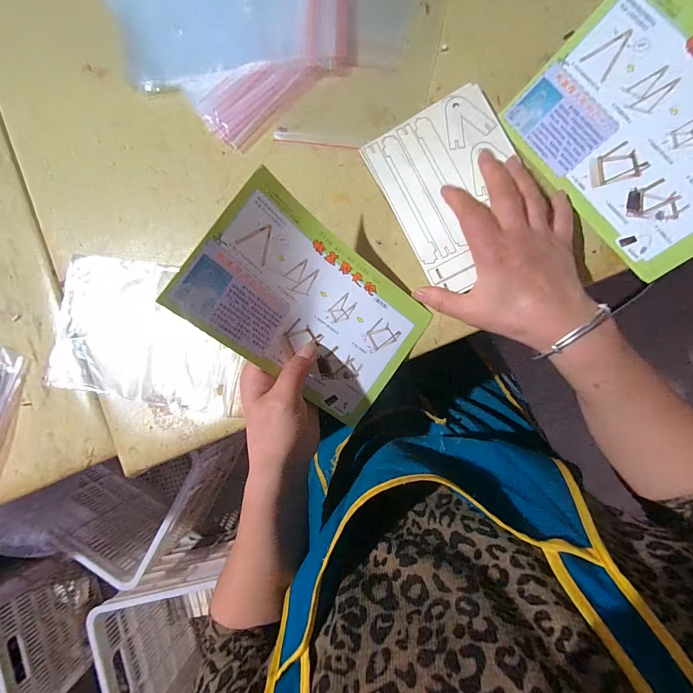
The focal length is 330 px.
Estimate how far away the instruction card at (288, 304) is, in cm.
29.9
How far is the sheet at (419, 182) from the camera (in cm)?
32.6
